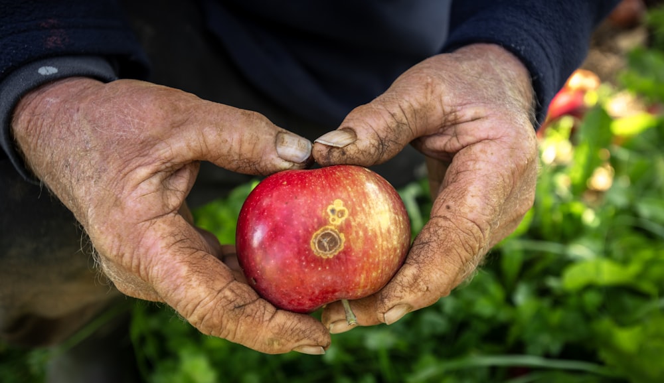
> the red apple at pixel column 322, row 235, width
73 mm
